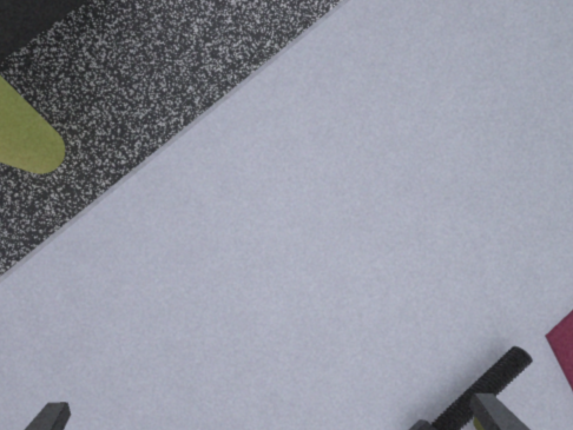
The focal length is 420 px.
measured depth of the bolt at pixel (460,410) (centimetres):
21
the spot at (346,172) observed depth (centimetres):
20
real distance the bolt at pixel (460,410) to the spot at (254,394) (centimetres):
11
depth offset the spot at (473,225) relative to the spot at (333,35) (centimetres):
3
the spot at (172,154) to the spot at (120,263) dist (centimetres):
5
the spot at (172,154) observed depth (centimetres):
17
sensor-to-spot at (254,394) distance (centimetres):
19
